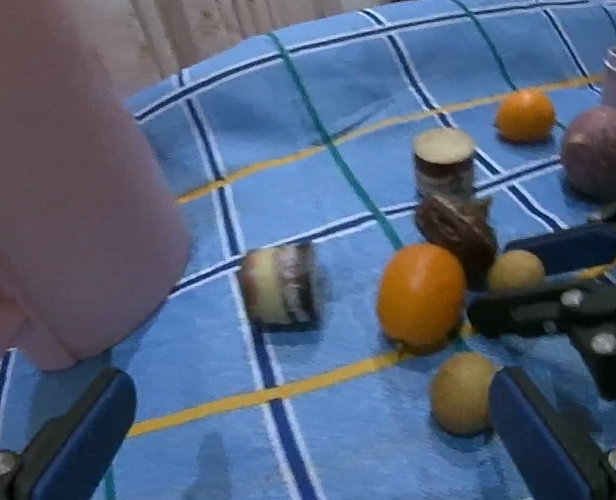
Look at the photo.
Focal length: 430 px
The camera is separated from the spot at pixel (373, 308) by 18.0 centimeters.
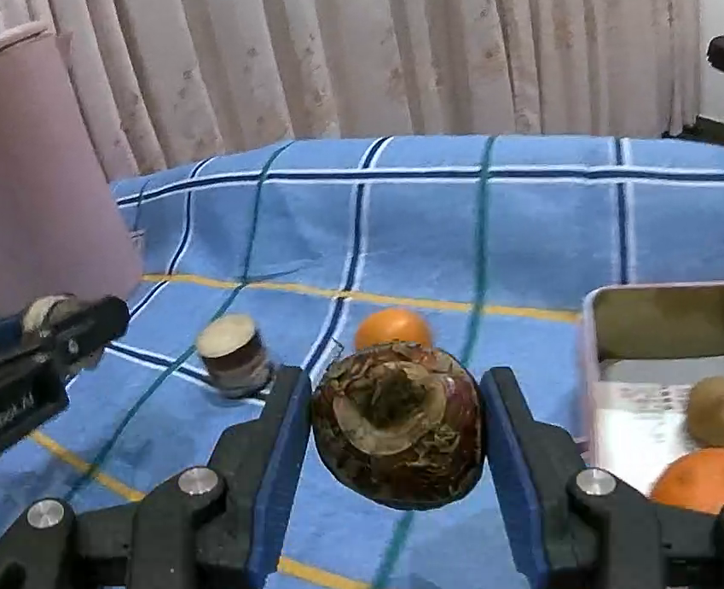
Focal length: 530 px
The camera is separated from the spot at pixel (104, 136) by 81.8 centimeters.
